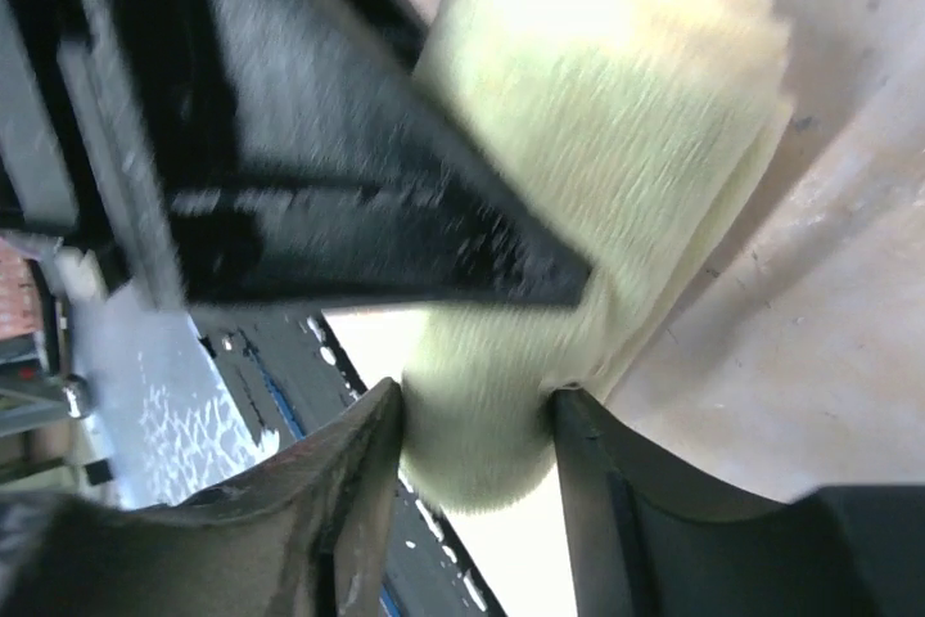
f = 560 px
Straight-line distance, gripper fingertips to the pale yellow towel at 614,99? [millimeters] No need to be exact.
~82 millimeters.
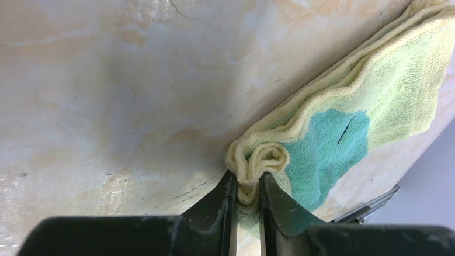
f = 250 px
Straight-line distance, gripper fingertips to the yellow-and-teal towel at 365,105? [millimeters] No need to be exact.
~90 millimeters.
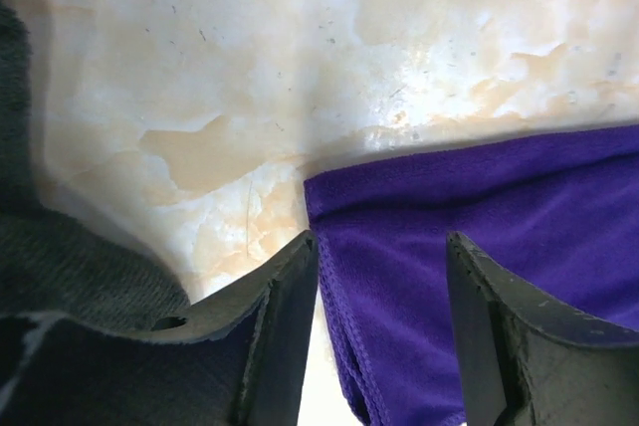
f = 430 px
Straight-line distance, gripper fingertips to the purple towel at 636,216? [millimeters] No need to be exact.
~163 millimeters.
